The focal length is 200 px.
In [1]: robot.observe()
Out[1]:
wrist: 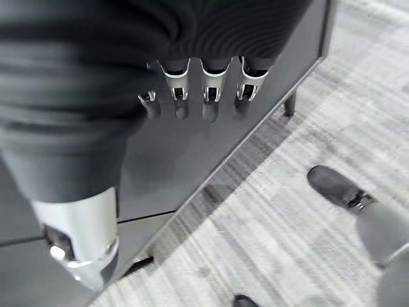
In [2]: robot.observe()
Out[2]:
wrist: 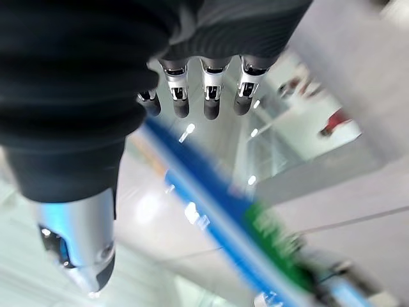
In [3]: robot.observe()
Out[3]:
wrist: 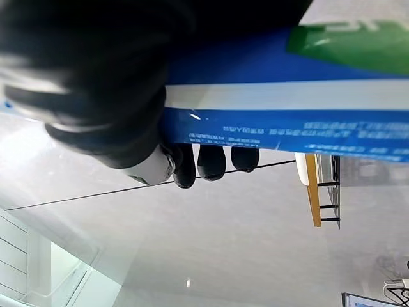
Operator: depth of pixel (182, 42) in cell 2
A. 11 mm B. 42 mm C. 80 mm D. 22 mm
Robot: C.
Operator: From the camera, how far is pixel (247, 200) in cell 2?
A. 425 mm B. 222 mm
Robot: B.
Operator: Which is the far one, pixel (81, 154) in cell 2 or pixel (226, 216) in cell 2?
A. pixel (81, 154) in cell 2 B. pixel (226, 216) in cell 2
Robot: B.
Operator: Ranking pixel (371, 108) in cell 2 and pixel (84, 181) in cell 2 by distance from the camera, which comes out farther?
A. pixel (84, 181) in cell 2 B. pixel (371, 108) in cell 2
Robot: B.
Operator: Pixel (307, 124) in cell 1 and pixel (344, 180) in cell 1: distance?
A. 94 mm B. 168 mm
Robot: B.
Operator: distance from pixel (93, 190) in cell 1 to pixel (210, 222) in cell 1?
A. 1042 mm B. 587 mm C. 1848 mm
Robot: B.
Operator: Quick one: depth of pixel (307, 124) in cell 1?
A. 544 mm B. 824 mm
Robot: A.
